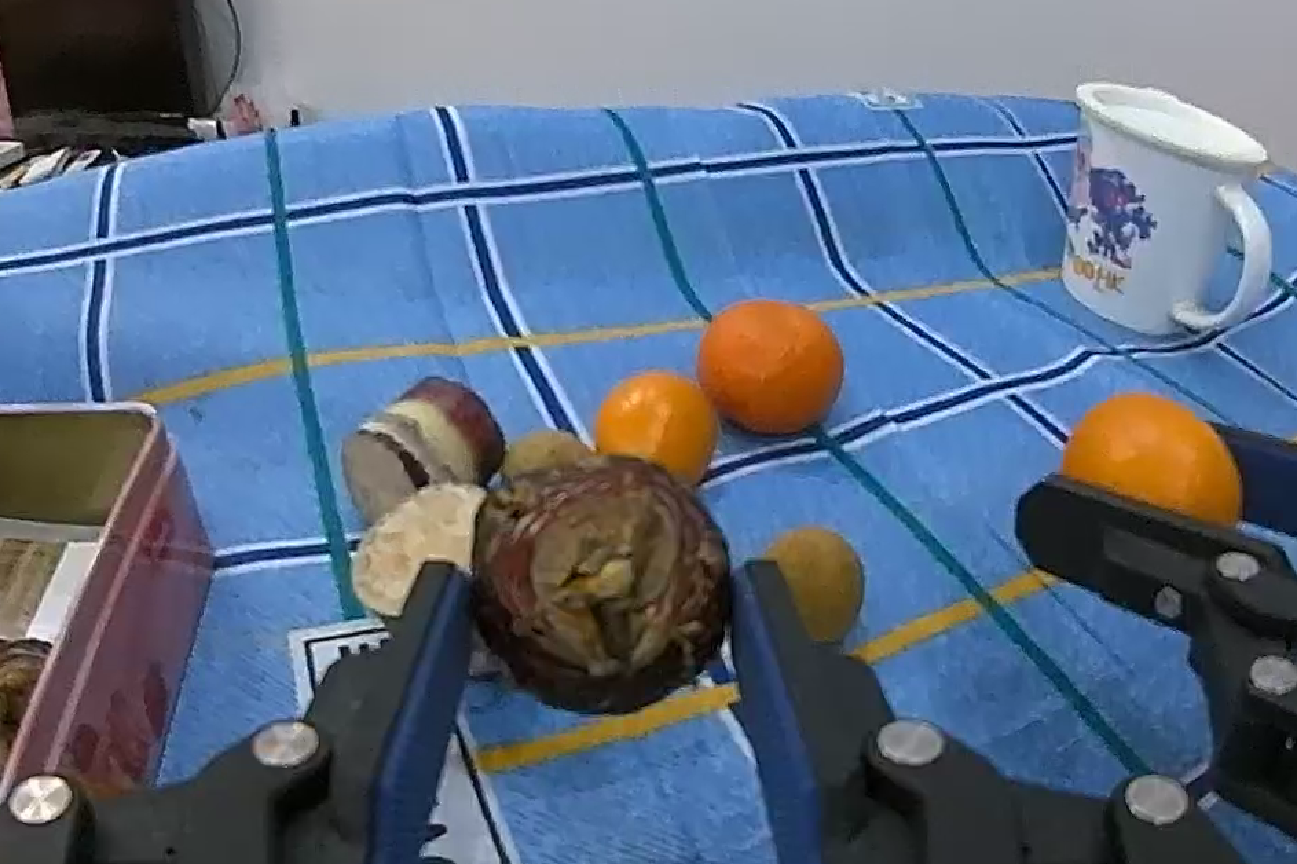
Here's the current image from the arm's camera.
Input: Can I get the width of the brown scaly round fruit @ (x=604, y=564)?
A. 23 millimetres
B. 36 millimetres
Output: B
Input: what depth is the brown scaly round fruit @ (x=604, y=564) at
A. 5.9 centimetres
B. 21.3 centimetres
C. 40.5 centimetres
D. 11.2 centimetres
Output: D
